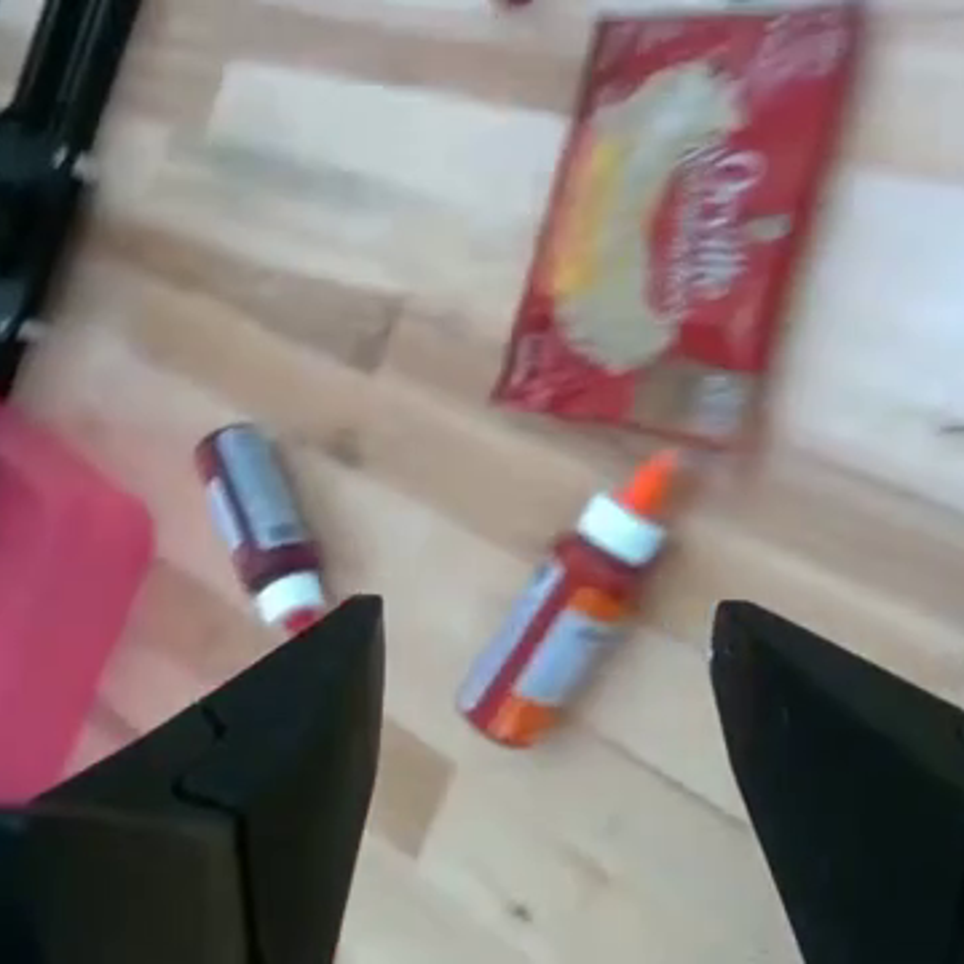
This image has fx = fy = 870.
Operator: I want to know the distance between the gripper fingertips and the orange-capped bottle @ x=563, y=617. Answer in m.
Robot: 0.196 metres
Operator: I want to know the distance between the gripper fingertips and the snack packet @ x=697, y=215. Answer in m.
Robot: 0.243 metres
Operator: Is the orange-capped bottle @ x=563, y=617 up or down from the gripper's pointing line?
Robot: down
